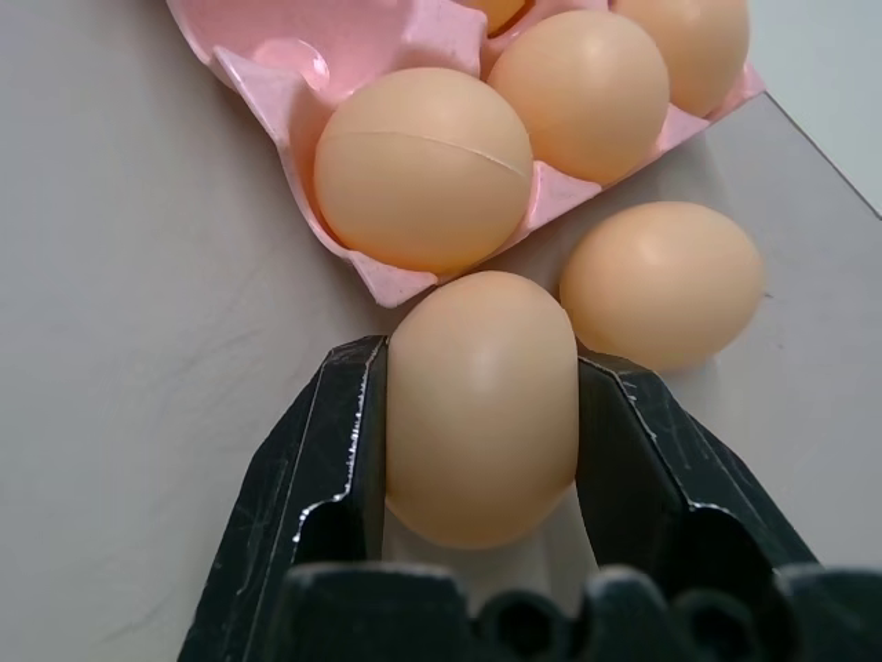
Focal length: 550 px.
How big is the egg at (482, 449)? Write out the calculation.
Actual size ~ 4.7 cm
Endpoints: (482, 273), (482, 548)
Size in pixels = 548 - 273 = 275 px
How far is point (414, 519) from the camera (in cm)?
8.6
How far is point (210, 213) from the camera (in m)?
0.12
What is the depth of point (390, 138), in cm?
9.2
